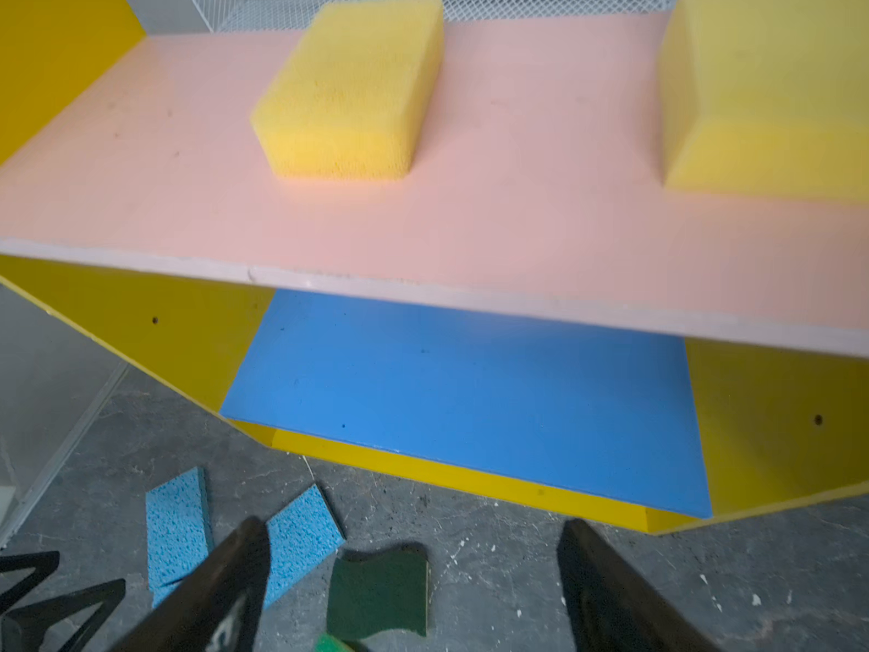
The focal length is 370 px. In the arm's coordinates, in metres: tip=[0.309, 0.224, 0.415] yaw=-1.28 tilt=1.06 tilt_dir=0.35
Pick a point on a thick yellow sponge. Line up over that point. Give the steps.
Thick yellow sponge: at (814, 98)
Going straight down, the gripper lands at: (460, 579)
Offset right in the picture ~ 0.129 m
Offset up in the picture ~ 0.111 m
Picture right, in the arm's axes = (cos(yaw), sin(yaw)) = (cos(-1.28), sin(-1.28)) = (0.287, -0.958)
Picture up, in the arm's axes = (-sin(yaw), cos(yaw)) = (0.958, 0.287)
Move = offset right * picture right + offset up * picture up = 0.129 * (0.287, -0.958) + 0.111 * (0.958, 0.287) = (0.143, -0.092) m
Goal = tip + move = (0.309, 0.224) + (0.143, -0.092) = (0.452, 0.132) m
Length of the move = sqrt(0.143**2 + (-0.092)**2) = 0.170 m
Lined up already (within 0.02 m)? 0.170 >= 0.02, so no
